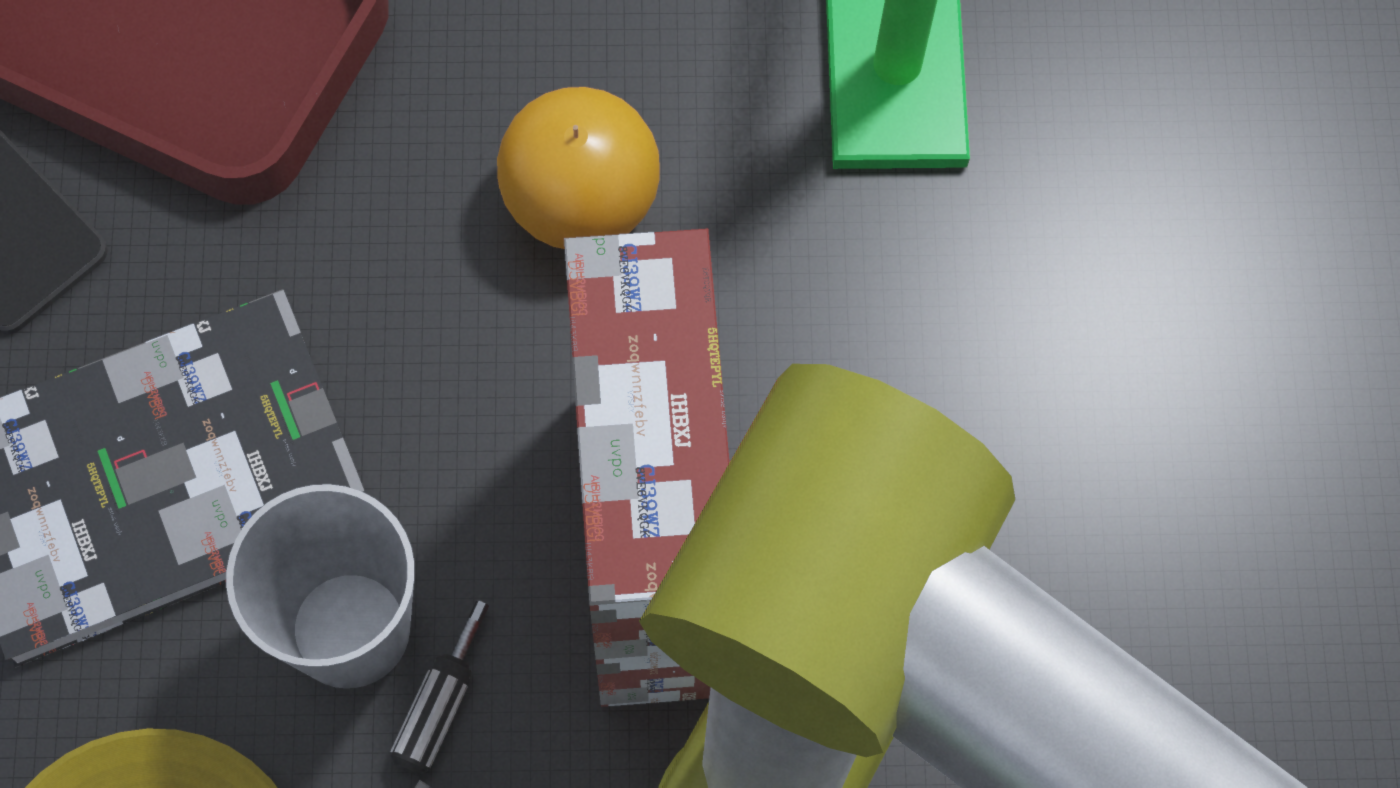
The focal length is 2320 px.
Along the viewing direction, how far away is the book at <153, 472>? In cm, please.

It's roughly 115.5 centimeters from the lens.

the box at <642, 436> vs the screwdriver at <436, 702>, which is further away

The more distant is the screwdriver.

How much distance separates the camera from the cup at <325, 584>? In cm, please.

The depth is 115.2 centimeters.

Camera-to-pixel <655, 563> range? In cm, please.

Approximately 94.8 centimeters.

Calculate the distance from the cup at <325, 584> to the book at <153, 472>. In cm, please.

They're about 10.3 centimeters apart.

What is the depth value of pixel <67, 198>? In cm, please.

Estimated at 122.3 centimeters.

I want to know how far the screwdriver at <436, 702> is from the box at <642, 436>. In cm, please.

The distance is about 22.5 centimeters.

